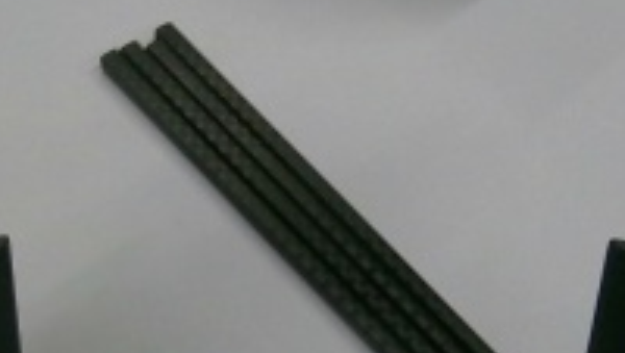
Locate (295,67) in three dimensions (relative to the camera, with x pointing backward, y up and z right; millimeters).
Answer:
(-212, 33, -6)

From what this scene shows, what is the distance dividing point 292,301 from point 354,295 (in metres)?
0.016

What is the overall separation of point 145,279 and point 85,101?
59mm

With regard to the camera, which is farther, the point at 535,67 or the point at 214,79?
the point at 535,67

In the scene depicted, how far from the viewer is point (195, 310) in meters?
0.164

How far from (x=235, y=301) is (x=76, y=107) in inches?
2.90

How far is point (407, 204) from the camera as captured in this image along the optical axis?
0.192 metres

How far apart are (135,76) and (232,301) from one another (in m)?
0.072

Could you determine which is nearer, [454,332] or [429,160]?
[454,332]

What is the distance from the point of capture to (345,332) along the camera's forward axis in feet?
0.551

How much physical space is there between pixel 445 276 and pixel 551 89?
0.079 m

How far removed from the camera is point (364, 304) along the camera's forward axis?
0.169 meters

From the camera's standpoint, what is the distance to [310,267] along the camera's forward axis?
0.172 metres

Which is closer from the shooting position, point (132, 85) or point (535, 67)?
point (132, 85)

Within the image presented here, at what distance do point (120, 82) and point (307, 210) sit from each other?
0.216ft

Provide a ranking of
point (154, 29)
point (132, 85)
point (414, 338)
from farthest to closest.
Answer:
point (154, 29) → point (132, 85) → point (414, 338)

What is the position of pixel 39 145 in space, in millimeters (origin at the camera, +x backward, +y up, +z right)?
(-181, 9, -75)

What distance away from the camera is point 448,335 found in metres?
0.169

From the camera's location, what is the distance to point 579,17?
9.65 inches

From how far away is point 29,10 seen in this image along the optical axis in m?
0.207

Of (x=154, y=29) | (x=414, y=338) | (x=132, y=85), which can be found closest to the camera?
(x=414, y=338)

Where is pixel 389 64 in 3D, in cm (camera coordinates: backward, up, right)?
(-21.9, 3.5, 2.3)

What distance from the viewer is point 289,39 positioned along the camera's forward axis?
0.218m
